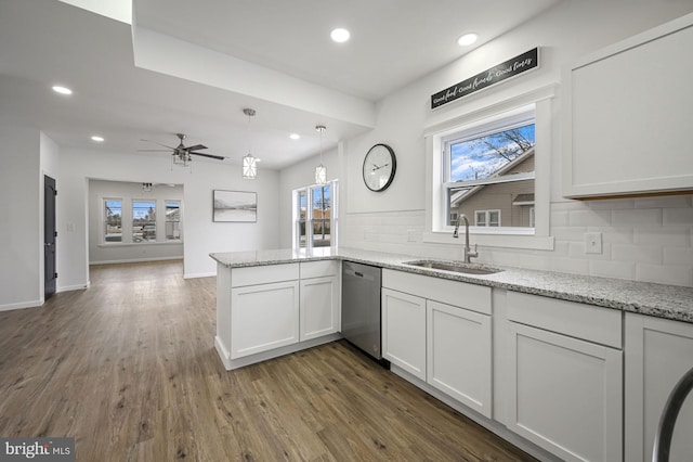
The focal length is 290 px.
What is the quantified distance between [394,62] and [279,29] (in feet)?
3.46

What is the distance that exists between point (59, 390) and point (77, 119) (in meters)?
3.49

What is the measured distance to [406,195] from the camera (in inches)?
120

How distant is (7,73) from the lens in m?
2.40

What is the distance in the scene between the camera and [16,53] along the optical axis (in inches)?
83.2

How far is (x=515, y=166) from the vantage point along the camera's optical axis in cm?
232

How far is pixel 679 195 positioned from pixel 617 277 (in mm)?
500

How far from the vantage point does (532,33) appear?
6.70ft

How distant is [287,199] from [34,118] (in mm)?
4480

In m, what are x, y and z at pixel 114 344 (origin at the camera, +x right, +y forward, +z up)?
(-2.36, 2.90, -1.15)

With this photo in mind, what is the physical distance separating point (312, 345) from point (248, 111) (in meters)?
2.47

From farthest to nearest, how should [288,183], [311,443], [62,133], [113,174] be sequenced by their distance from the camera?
1. [288,183]
2. [113,174]
3. [62,133]
4. [311,443]

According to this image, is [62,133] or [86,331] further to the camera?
[62,133]

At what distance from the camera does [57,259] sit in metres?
5.14

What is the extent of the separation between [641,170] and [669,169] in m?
0.09

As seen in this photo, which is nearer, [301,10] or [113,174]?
[301,10]

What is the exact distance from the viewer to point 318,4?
1.97 m

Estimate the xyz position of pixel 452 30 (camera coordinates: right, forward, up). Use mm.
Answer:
(814, 2203, 1541)

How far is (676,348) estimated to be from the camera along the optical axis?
105cm

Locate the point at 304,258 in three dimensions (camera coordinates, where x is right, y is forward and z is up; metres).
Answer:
(-0.38, 2.63, -0.25)

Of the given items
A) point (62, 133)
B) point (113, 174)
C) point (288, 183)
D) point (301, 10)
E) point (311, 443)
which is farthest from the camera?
point (288, 183)

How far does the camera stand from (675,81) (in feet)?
4.02
